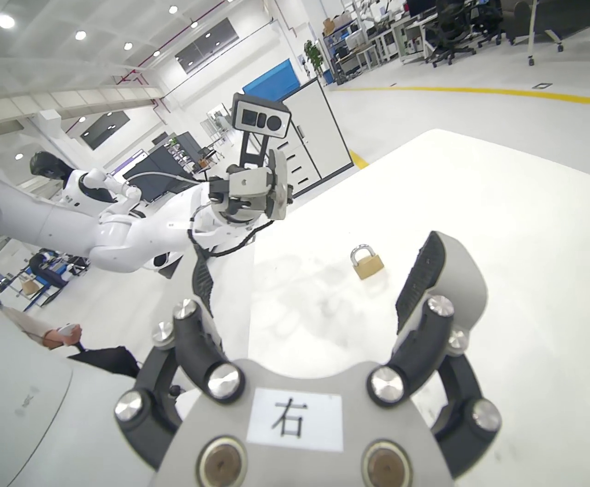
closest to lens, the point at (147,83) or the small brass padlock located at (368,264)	The small brass padlock located at (368,264)
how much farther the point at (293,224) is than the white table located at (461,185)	0.7 ft
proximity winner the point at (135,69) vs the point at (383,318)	The point at (383,318)
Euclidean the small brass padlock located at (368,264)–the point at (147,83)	27.1 ft
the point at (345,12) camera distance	17.7 ft
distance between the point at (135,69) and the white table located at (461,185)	26.7 ft
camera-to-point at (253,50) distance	18.9 ft
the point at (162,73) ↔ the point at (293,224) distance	25.7 ft
